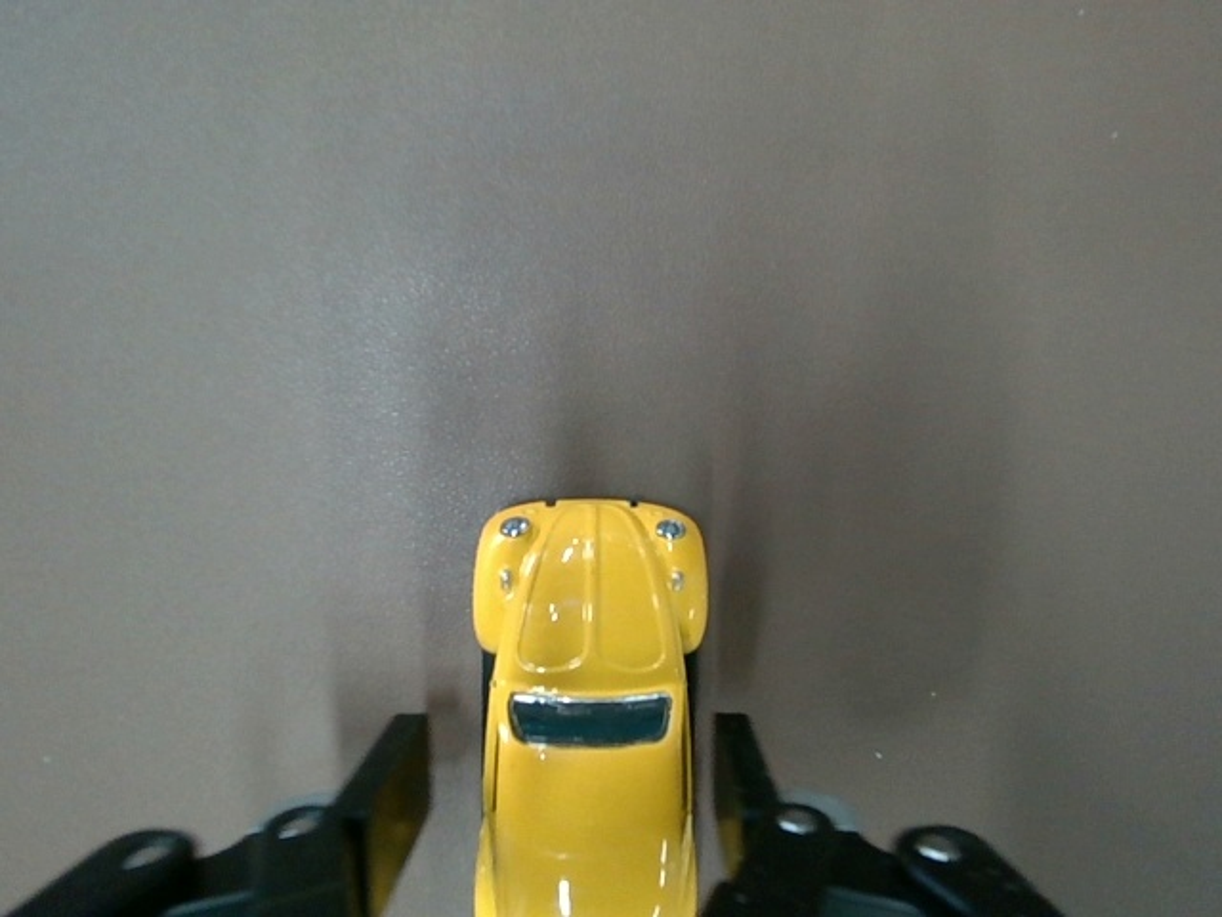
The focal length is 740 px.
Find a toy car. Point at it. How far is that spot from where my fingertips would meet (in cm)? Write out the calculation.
Where the fingertips would meet: at (570, 746), depth: about 16.4 cm
Toy car: at (583, 734), depth: about 13.1 cm
Ahead = object depth - fingertip depth = 13.1 - 16.4 = -3.3 cm
Right of the fingertips: about 0.4 cm
Down from the fingertips: about -1.5 cm
Distance = sqrt(ahead^2 + right^2 + down^2) = sqrt((-3.3)^2 + 0.4^2 + (-1.5)^2) = 3.6 cm
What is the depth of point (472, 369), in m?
0.16
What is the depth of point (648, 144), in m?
0.16
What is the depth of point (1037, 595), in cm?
16.6
